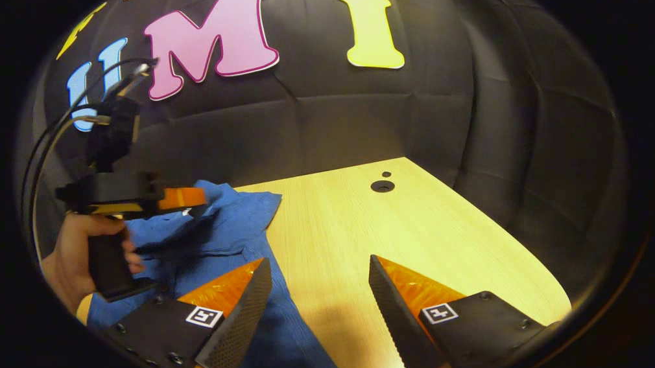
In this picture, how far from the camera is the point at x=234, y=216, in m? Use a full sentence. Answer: Along the camera's viewing axis, the point at x=234, y=216 is 0.388 m out.
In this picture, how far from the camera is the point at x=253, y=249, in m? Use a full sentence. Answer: Along the camera's viewing axis, the point at x=253, y=249 is 0.293 m out.
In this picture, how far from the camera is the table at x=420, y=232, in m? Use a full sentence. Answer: Along the camera's viewing axis, the table at x=420, y=232 is 0.281 m out.
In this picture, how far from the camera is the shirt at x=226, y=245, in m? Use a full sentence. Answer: Along the camera's viewing axis, the shirt at x=226, y=245 is 0.307 m out.
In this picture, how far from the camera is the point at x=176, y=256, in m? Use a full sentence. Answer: Along the camera's viewing axis, the point at x=176, y=256 is 0.279 m out.
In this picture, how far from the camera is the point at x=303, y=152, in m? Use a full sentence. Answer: Along the camera's viewing axis, the point at x=303, y=152 is 0.534 m out.
